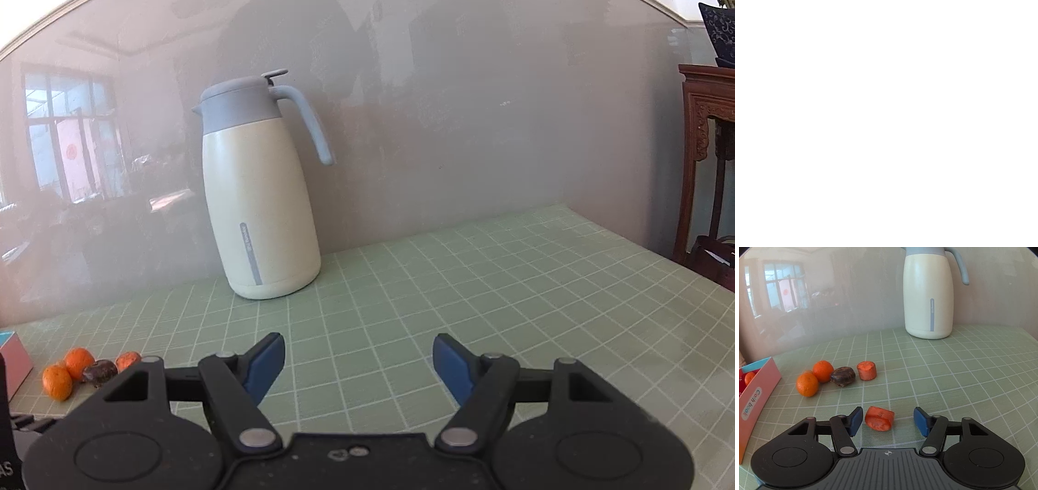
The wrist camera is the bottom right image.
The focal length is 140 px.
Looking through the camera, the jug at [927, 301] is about 0.261 metres away.
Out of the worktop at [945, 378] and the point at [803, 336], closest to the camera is the worktop at [945, 378].
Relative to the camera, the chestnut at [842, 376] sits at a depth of 0.200 metres.
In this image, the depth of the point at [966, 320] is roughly 0.406 metres.
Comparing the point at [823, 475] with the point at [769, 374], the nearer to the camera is the point at [823, 475].
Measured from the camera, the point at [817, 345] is 0.361 metres away.
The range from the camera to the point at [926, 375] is 0.218 metres.
